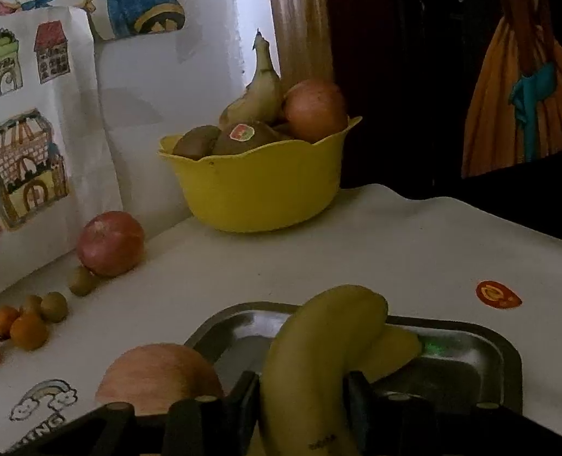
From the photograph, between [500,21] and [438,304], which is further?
[500,21]

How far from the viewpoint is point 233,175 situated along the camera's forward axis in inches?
14.15

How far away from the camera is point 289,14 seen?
1.529 feet

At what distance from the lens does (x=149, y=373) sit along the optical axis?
0.163 m

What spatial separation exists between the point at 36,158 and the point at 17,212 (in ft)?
0.189

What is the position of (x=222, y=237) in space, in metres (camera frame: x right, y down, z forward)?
(-0.063, 0.010, 0.433)

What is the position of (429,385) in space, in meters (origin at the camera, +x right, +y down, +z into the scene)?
(0.083, 0.086, 0.201)

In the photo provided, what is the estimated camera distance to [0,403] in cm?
23.4

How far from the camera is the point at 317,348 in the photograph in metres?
0.142

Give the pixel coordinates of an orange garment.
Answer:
[493, 115]

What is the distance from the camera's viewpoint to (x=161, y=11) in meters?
0.436

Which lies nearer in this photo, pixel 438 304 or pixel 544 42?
pixel 438 304

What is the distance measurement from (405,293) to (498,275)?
8.6cm

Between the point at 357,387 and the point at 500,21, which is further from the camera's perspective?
the point at 500,21

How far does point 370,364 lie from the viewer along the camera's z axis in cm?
19.2

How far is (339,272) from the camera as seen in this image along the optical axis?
33.5 cm

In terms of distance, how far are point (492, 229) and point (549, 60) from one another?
2.528 ft

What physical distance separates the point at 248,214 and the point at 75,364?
8.33 inches
